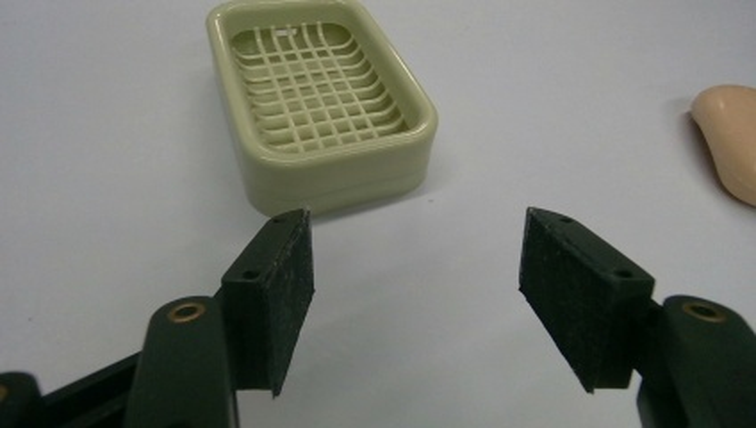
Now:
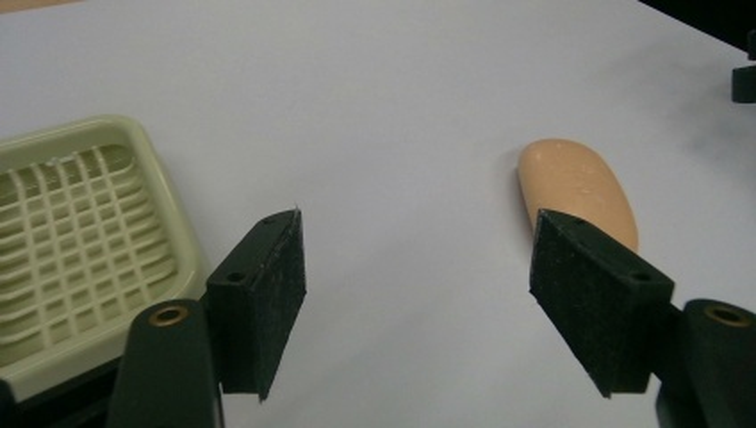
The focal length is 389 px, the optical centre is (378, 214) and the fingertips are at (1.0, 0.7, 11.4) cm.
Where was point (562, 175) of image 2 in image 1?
[751, 122]
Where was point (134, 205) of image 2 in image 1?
[356, 74]
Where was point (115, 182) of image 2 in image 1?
[335, 54]
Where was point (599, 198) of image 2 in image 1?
out of view
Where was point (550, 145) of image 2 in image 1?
[730, 92]
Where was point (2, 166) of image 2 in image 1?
[250, 23]
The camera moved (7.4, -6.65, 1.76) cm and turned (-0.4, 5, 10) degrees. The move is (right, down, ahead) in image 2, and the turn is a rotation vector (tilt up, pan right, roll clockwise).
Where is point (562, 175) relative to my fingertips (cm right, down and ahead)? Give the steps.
Same point in image 1: (751, 122)
Lens distortion: small
Without the rotation = (751, 122) rotated by (0.4, -5, -10) degrees = (672, 70)
Parallax in x = 672 − 562 = 110 px
Pixels from centre = 672 − 378 = 294 px
Depth = (focal length × move right − pixels from centre × move ahead) ÷ parallax = (389 × 7.4 − 294 × 1.76) ÷ 110 = (2878.6 − 517.44) ÷ 110 = 2361.16 ÷ 110 = 21.5 cm
Right of the camera = (x − centre x) × depth ÷ focal length = (562 − 378) × 21.5 ÷ 389 = 10.2 cm
Down from the camera = (y − centre y) × depth ÷ focal length = (175 − 214) × 21.5 ÷ 389 = -2.2 cm
From the fingertips = (right, down, depth) − fingertips = (10.2, -2.2, 21.5) − (1.0, 0.7, 11.4) = (9.2, -2.9, 10.1) cm
Is that point where the fingertips would close? no
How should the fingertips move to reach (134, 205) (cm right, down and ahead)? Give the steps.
Same point in image 1: (356, 74)
Lens distortion: small
Without the rotation = (356, 74) rotated by (0.4, -5, -10) degrees = (297, 78)
Parallax in x = 297 − 134 = 163 px
Pixels from centre = 297 − 378 = -81 px
Depth = (focal length × move right − pixels from centre × move ahead) ÷ parallax = (389 × 7.4 − (-81) × 1.76) ÷ 163 = (2878.6 − (-142.56)) ÷ 163 = 3021.16 ÷ 163 = 18.5 cm
Right of the camera = (x − centre x) × depth ÷ focal length = (134 − 378) × 18.5 ÷ 389 = -11.6 cm
Down from the camera = (y − centre y) × depth ÷ focal length = (205 − 214) × 18.5 ÷ 389 = -0.4 cm
From the fingertips = (right, down, depth) − fingertips = (-11.6, -0.4, 18.5) − (1.0, 0.7, 11.4) = (-12.6, -1.1, 7.1) cm
Is that point where the fingertips would close? no
